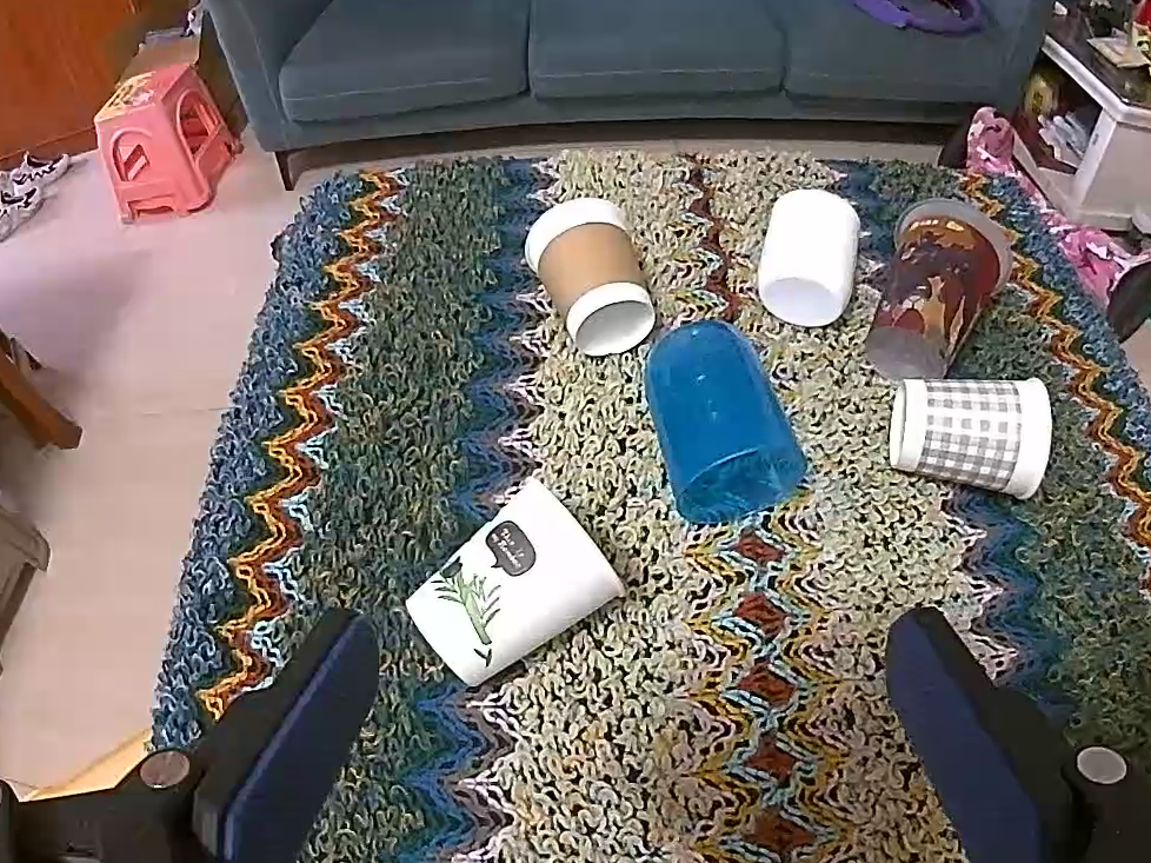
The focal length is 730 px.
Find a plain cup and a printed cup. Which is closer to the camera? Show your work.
Plain cup: at (809, 259), depth ≈ 43.5 cm
Printed cup: at (527, 578), depth ≈ 29.7 cm
Comparison: 29.7 < 43.5
Answer: printed cup
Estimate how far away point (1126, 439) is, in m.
0.417
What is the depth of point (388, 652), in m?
0.331
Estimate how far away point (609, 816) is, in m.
0.289
